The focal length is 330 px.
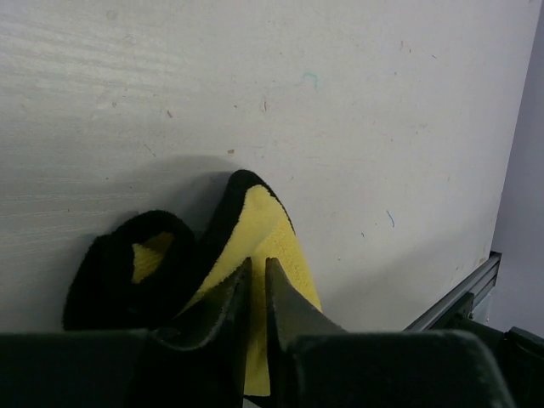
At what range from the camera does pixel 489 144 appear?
1.523 feet

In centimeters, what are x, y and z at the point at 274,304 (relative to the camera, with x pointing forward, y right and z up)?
(9.1, -0.1, -2.7)

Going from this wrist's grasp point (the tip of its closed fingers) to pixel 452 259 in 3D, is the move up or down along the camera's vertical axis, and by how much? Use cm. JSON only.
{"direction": "down", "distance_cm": 4.7}

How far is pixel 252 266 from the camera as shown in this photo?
130 millimetres

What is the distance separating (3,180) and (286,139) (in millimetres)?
118

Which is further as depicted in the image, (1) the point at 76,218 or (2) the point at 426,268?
(2) the point at 426,268

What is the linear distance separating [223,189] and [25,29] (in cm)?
8.6

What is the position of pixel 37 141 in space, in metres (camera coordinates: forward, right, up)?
(0.098, -0.072, 0.020)

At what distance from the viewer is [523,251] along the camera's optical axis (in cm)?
63.2

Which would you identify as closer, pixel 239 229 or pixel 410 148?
pixel 239 229

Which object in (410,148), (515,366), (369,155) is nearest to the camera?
(369,155)

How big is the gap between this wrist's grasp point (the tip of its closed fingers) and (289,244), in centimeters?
1.7

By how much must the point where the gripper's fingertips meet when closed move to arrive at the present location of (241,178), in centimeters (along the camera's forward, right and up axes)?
(0.2, -0.8, 3.7)

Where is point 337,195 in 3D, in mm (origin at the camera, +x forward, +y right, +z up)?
(217, 39, 7)

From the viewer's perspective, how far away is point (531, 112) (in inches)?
23.17

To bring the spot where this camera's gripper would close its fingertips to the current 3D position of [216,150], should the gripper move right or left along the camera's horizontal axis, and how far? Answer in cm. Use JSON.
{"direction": "left", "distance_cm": 1.8}

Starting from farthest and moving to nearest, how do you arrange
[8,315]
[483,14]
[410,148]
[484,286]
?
[484,286] > [483,14] > [410,148] > [8,315]

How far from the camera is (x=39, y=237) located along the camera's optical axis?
4.06 inches

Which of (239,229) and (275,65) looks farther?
(275,65)

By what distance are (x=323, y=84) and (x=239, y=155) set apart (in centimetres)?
7.1

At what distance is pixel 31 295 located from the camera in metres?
0.104

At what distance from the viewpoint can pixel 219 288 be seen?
0.345ft

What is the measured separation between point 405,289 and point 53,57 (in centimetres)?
33.9

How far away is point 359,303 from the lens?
271 mm

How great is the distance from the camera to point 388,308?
318mm

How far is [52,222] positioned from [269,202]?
0.079 metres

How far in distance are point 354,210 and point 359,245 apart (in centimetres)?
3.1
